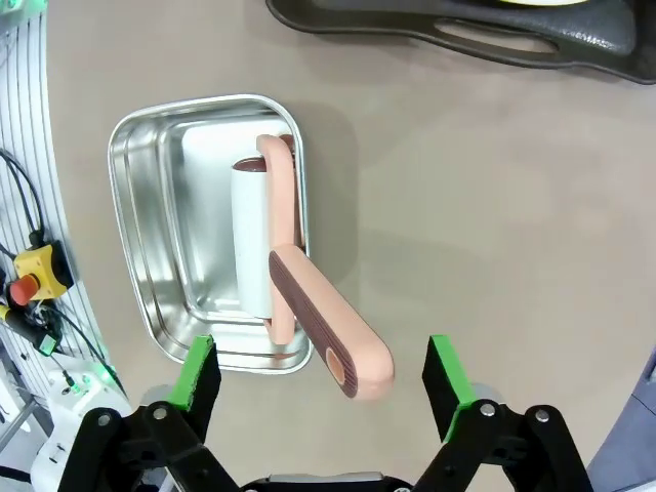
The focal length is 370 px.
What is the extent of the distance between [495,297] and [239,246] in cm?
19.7

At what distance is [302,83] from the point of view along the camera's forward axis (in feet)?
0.751

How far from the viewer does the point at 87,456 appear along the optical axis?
0.068 meters

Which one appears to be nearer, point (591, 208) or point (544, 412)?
point (544, 412)

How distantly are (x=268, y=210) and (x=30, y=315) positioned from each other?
2.009ft

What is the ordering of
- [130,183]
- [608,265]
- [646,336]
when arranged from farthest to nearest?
[646,336]
[608,265]
[130,183]

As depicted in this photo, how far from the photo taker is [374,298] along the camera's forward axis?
285 mm

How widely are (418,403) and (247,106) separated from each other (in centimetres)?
29.0

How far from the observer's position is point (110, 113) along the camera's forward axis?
0.248m

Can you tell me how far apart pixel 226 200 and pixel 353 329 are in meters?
0.170

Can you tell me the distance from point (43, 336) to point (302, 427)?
0.495 meters

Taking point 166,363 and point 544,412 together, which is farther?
point 166,363

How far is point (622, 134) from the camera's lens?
8.24 inches

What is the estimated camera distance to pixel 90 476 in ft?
0.206

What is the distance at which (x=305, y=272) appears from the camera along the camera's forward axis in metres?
0.177

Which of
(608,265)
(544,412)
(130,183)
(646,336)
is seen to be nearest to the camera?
(544,412)

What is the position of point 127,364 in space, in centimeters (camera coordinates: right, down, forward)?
(-21.8, 12.1, 35.1)

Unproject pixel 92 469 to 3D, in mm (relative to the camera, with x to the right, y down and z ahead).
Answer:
(-56, 52, 65)

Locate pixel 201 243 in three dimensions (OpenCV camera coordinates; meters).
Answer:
(-0.101, -0.007, 0.283)

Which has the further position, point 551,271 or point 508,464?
point 551,271

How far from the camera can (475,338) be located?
0.291m

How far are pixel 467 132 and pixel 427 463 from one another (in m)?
0.344

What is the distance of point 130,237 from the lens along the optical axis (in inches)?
9.02
